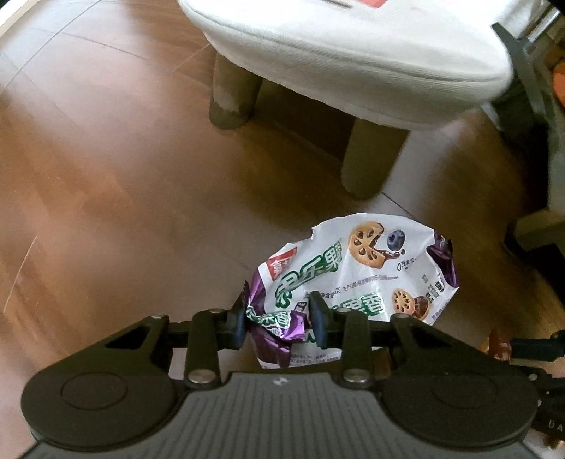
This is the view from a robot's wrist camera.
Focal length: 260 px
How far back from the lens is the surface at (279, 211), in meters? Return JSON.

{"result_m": 0.264}

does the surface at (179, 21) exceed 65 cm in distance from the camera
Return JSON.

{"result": false}

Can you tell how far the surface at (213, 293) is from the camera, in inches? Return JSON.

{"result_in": 9.4}

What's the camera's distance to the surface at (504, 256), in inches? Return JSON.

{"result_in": 10.6}

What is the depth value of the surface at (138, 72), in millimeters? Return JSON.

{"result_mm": 302}

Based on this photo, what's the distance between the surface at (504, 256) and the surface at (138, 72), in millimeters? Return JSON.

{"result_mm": 594}

